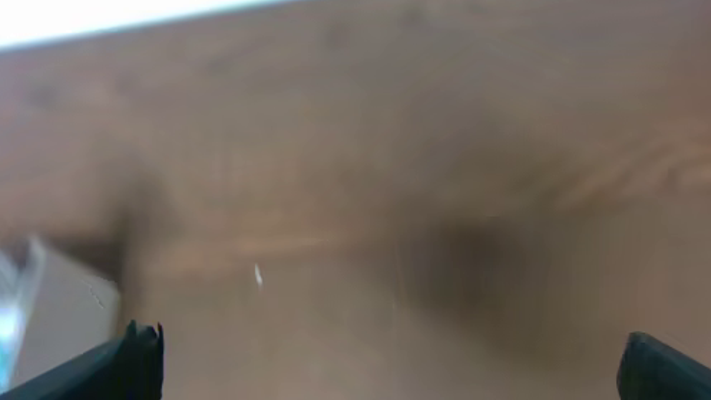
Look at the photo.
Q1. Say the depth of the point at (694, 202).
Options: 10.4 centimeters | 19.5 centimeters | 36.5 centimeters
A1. 36.5 centimeters

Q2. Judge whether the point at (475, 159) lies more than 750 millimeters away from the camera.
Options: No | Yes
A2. No

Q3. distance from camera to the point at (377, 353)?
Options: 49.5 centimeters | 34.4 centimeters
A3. 34.4 centimeters

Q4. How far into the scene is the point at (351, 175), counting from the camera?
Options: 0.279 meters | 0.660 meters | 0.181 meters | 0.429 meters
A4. 0.429 meters

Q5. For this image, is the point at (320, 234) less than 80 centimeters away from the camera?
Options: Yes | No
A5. Yes

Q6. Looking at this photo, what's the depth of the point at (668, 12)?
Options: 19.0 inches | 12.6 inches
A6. 19.0 inches

